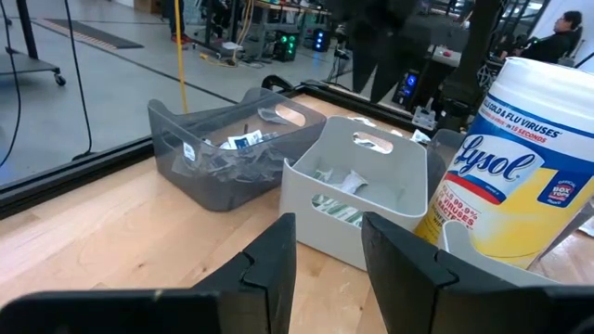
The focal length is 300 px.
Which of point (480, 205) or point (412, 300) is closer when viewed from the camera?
point (412, 300)

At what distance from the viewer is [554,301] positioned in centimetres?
3.5

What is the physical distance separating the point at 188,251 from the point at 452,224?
237 millimetres

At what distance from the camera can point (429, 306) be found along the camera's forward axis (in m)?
0.062

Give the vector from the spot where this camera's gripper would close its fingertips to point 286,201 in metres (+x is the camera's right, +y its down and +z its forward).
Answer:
(-0.023, 0.012, 0.182)

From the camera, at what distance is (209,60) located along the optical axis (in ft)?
11.580

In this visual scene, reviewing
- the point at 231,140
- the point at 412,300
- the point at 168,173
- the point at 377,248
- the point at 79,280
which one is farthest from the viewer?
the point at 231,140

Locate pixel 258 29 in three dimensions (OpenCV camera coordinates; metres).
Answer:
(-0.553, -1.889, 4.024)

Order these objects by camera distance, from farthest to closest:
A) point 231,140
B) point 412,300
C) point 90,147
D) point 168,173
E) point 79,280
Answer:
1. point 90,147
2. point 231,140
3. point 168,173
4. point 79,280
5. point 412,300

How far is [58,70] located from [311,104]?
97.14 inches

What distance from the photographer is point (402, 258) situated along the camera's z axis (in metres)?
0.073

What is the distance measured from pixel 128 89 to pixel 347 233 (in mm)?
2649

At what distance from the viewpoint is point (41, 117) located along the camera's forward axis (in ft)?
5.994

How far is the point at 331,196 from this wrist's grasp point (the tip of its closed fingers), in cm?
15.6

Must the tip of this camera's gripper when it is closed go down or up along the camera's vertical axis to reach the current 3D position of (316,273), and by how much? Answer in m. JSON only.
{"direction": "down", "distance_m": 0.077}

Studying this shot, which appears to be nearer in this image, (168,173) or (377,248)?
(377,248)

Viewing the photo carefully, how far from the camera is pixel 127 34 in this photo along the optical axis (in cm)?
368.6

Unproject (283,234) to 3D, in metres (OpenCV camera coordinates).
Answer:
(-0.005, 0.019, 0.087)

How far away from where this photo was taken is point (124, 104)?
7.157 ft

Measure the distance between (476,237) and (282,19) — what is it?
4.387 metres

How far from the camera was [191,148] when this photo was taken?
0.290m

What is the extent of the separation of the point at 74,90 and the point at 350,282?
269.5 cm

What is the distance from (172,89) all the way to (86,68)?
0.769 meters

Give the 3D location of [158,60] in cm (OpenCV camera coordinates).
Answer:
(-149.1, -114.9, 314.7)

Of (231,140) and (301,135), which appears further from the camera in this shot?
(231,140)

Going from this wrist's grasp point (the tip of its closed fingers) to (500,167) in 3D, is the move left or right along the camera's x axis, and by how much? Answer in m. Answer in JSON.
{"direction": "right", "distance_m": 0.151}

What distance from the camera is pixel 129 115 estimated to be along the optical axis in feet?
6.743
